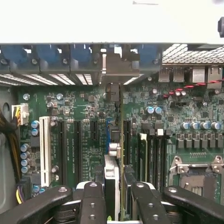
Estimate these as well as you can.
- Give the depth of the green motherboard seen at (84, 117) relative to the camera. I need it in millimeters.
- 233 millimeters.
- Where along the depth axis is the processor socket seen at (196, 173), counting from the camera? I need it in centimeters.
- 24.5 centimeters.
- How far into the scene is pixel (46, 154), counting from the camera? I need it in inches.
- 8.6 inches.
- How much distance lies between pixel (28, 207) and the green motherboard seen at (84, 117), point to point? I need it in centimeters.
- 15.7 centimeters.
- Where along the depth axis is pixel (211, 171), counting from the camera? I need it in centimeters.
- 24.8 centimeters.
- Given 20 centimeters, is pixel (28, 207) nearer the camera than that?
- Yes.
